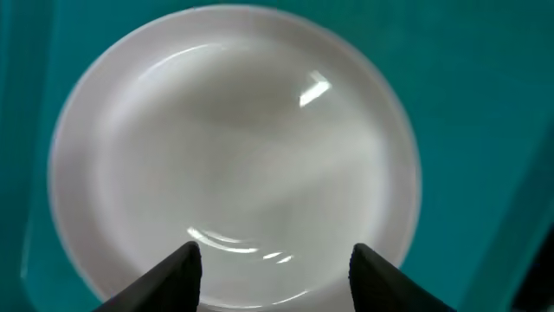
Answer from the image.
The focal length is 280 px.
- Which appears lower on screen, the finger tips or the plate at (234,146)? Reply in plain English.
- In the shot, the finger tips appear lower than the plate at (234,146).
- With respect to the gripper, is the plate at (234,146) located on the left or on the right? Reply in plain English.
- I'd say left.
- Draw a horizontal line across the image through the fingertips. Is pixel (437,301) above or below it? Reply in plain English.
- Pixel (437,301) appears below the fingertips in the image.
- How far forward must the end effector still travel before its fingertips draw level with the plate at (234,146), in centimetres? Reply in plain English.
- Approximately 7.4 cm.
